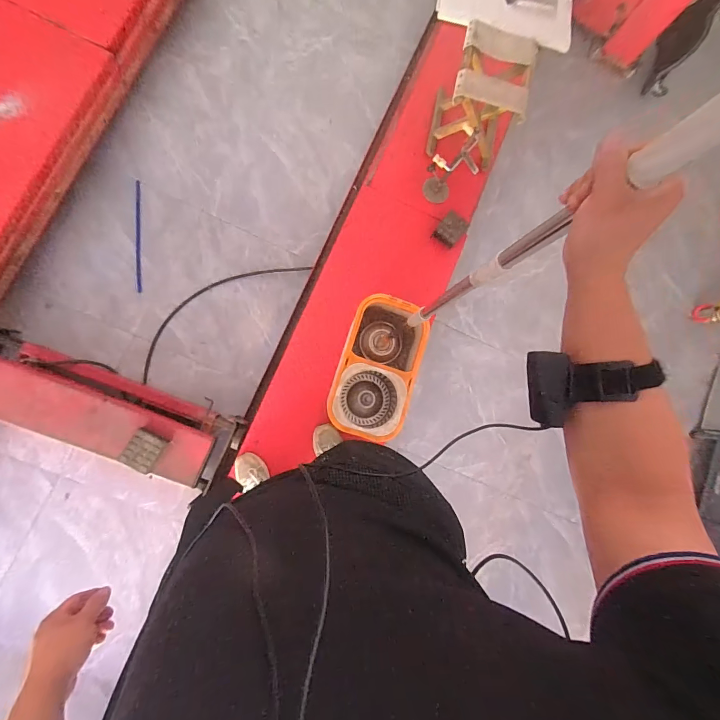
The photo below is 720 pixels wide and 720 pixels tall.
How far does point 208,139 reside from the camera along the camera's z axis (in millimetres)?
1464

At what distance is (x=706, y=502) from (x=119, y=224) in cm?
268.1

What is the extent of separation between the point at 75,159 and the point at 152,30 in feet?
1.986

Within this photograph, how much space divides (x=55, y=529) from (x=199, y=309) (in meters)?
0.906

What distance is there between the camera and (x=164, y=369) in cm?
137.1

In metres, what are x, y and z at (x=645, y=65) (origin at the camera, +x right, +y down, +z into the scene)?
(1.360, -1.406, 1.732)

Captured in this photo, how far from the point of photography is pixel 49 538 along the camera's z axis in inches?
49.08

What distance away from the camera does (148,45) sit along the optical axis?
141.5 centimetres

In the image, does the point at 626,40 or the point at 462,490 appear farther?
the point at 626,40

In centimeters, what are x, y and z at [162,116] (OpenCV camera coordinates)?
(-78.3, -96.4, 143.9)

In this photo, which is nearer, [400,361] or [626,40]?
[400,361]

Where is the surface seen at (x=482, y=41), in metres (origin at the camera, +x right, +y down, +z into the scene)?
(0.397, -1.036, 1.181)

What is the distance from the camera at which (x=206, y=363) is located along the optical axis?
1.382 m

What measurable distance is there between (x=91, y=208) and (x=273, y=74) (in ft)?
3.008

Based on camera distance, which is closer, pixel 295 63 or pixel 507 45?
pixel 507 45

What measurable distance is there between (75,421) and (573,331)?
1305mm

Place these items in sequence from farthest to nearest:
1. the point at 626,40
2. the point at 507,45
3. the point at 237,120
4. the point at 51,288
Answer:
the point at 626,40
the point at 237,120
the point at 51,288
the point at 507,45

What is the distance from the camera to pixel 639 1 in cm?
156.2

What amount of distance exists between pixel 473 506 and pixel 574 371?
4.479 ft

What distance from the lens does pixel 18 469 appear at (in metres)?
1.239

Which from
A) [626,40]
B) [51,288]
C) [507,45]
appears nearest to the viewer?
[507,45]

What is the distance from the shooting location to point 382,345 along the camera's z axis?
1.247m

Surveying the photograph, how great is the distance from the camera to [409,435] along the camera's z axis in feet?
5.014
